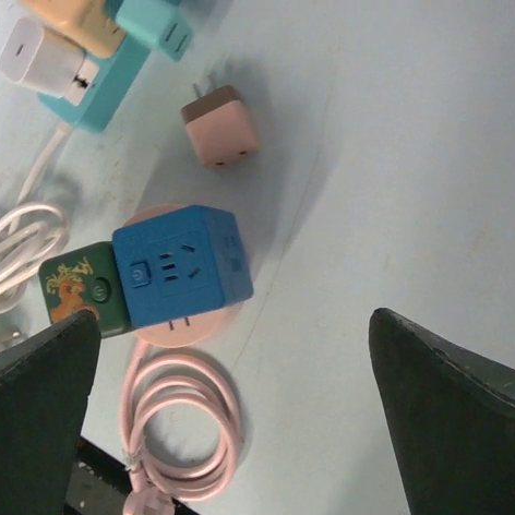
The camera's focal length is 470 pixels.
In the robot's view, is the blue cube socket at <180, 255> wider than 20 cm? No.
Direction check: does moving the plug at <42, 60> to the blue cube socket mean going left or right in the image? Right.
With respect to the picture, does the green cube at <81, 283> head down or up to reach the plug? Up.
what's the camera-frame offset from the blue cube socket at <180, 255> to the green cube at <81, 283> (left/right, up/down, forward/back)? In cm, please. 6.2 cm left, 1.6 cm down and 2.2 cm forward.
